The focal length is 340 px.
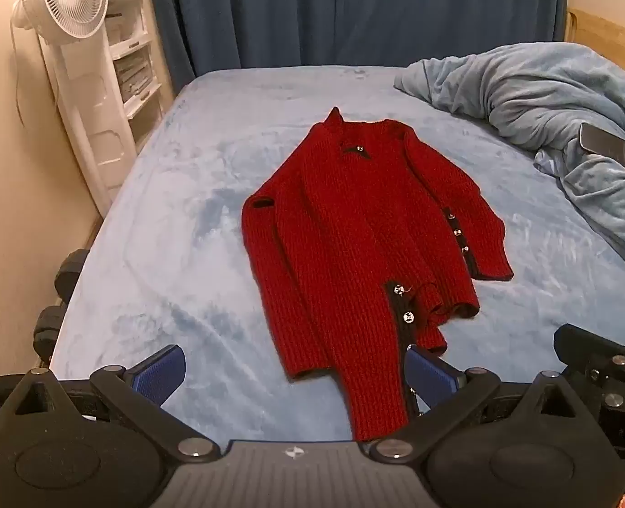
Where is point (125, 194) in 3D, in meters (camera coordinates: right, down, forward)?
(-0.400, -0.133, 0.641)

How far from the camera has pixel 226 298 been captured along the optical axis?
0.434 metres

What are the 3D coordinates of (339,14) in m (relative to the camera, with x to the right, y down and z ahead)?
(0.138, -1.105, 1.273)

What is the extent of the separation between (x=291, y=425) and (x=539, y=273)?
0.461 m

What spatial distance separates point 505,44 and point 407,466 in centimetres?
202.7

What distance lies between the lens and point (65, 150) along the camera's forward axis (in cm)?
96.3

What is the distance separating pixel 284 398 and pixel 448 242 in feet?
1.071

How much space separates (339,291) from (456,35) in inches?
63.61

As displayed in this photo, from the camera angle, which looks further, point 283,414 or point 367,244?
point 367,244

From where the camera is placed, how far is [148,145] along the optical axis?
0.821 metres

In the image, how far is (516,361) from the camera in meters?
0.368

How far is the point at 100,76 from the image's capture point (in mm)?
860

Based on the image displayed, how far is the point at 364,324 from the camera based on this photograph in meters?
0.367

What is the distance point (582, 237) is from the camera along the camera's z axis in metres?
0.552

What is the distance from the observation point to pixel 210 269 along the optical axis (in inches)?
18.66

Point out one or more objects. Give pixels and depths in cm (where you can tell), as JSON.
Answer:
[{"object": "rumpled blue blanket", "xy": [579, 113]}, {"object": "white fan", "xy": [66, 4]}, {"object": "phone", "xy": [608, 144]}, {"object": "small red knit cardigan", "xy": [352, 245], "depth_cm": 44.2}]

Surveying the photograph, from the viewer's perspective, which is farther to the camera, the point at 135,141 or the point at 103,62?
the point at 135,141

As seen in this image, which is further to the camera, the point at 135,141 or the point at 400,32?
the point at 400,32
